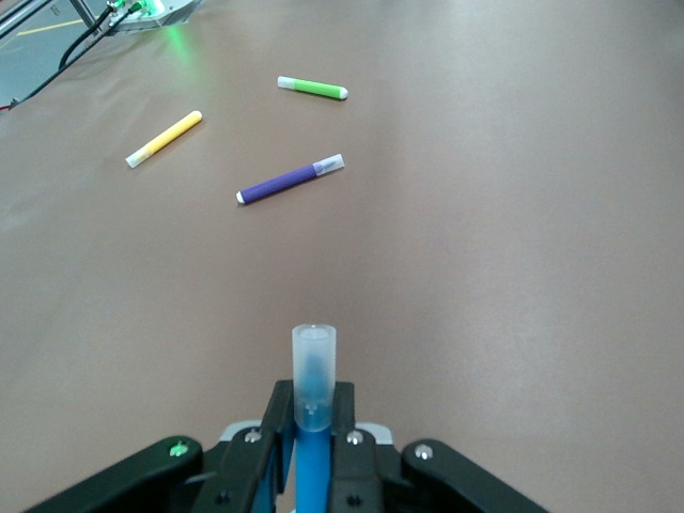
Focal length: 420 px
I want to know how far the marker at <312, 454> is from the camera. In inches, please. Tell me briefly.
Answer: About 5.9 inches from the camera.
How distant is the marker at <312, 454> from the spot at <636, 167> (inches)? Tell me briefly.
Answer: The distance is about 16.3 inches.
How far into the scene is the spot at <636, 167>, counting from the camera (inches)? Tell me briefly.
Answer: 15.6 inches from the camera.
